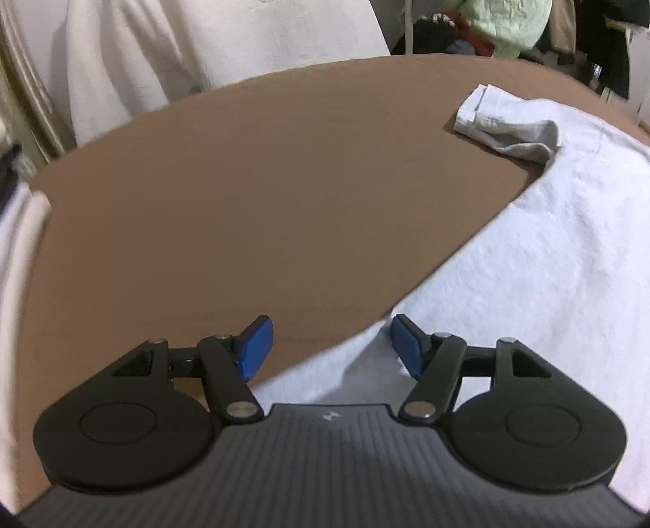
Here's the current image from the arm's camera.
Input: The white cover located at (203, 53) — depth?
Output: Around 53.0 centimeters
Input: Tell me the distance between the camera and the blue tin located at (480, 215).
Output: Not in the image
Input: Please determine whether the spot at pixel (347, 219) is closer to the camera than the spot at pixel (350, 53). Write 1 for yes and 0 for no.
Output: 1
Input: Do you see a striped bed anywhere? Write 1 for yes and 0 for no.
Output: 0
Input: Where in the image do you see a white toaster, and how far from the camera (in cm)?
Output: No white toaster in this image
